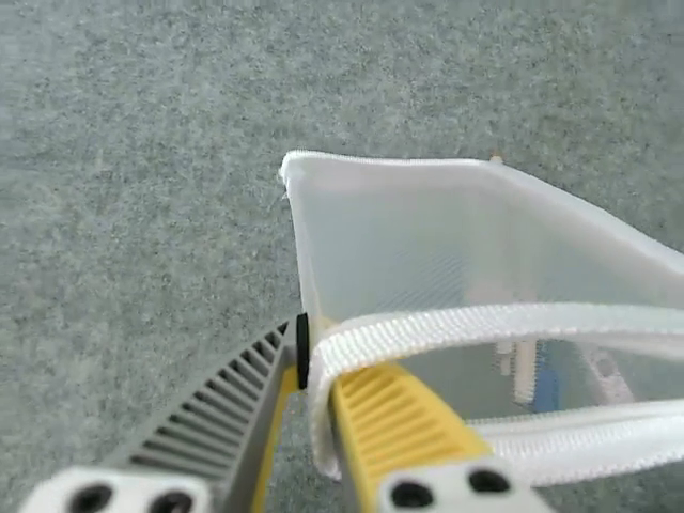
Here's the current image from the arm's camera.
Give me the depth of pixel (367, 346). (in millimeters) 104
Determine whether pixel (196, 469) is positioned at a distance of less than 50 millimeters from the camera. no
Which is the far one, pixel (143, 447) or pixel (576, 61)? pixel (576, 61)
Depth of pixel (558, 106) from the viewer? (in millimeters) 336
Determine whether pixel (128, 58) is positioned at a distance of less than 200 millimeters from the camera. no
Would you say pixel (93, 133) lies more than 650 millimeters from where the camera is? no
Find the distance between pixel (367, 346) and pixel (93, 133). (in millimeters) 245
